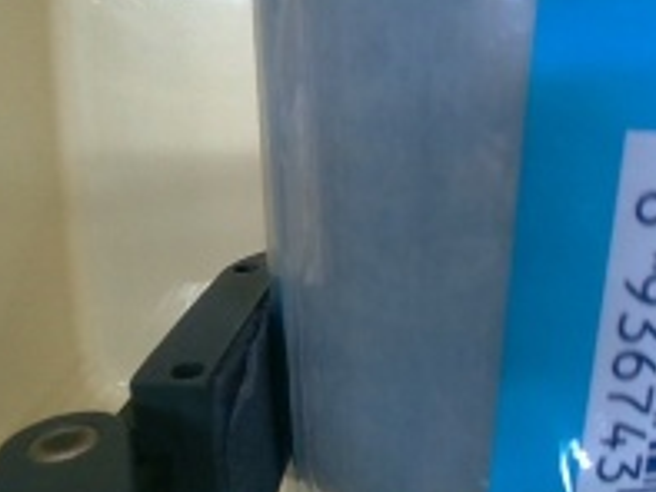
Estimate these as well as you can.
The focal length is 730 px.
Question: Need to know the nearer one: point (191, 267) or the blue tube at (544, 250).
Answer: The blue tube at (544, 250).

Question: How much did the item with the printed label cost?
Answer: The photo can't tell us.

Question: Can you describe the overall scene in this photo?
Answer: A greyish-blue, smooth-sided object with a bright blue section and a printed label fills much of the view. A dark gripper part touches its left side, and a plain cream-colored surface is behind it. The picture is a little blurry.

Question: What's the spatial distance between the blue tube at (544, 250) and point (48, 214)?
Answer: About 23.1 cm.

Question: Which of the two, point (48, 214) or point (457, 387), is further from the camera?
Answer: Point (48, 214).

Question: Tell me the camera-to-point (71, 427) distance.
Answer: About 7.2 cm.

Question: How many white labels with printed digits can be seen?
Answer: One.

